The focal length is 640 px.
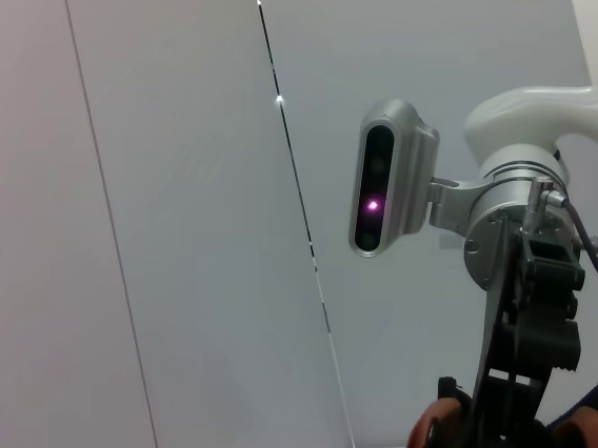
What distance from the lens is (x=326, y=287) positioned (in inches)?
37.31

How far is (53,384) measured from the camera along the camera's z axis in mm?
470

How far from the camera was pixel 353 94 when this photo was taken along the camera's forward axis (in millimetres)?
914

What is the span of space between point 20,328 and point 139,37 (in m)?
0.337

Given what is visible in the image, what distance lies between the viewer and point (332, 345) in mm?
948

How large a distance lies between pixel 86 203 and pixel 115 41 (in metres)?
0.178

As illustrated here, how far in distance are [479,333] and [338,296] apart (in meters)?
0.202

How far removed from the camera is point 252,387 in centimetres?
72.4

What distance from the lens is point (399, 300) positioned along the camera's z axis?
90.8 centimetres

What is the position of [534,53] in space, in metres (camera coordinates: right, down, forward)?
(0.295, -0.215, 0.825)

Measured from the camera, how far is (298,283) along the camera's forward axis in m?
0.889

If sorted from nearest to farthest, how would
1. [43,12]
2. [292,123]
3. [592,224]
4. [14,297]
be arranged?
1. [14,297]
2. [43,12]
3. [592,224]
4. [292,123]

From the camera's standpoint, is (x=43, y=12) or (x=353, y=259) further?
(x=353, y=259)

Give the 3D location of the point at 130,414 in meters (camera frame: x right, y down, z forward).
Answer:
(-0.142, 0.161, 0.537)

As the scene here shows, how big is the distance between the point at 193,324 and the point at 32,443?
0.723ft

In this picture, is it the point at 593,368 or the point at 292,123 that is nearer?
the point at 593,368

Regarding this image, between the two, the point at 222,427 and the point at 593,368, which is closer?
the point at 222,427

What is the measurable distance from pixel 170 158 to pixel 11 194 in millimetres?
214

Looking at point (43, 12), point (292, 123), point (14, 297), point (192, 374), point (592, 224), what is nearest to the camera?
point (14, 297)

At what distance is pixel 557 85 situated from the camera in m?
0.829

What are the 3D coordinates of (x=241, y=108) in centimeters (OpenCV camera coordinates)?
(-7.5, -15.0, 83.7)

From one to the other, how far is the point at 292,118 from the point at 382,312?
0.314 metres

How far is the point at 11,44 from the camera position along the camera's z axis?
498 millimetres
